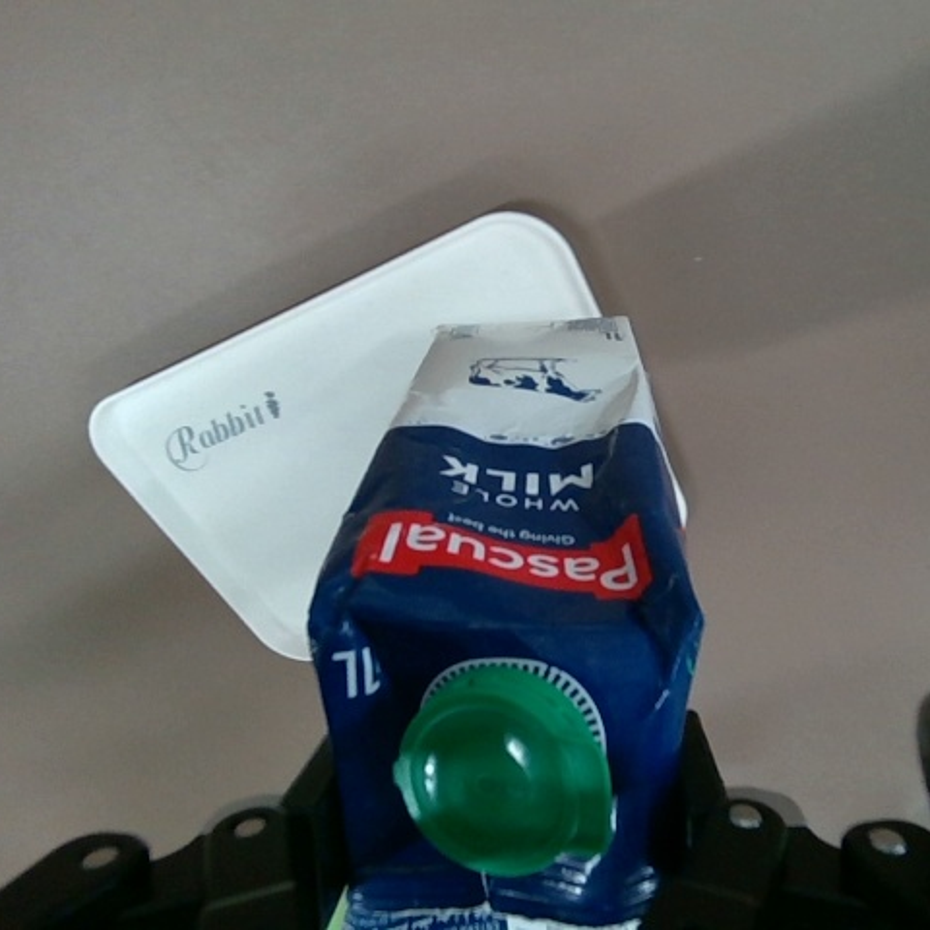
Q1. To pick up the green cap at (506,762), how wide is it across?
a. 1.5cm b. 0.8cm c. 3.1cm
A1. c

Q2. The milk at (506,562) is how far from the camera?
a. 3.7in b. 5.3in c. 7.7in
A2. b

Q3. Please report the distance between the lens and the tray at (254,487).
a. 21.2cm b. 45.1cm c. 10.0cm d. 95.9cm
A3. b

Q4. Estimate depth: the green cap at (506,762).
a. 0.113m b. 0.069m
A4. a

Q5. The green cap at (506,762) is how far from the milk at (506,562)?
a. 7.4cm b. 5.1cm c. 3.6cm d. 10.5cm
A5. c

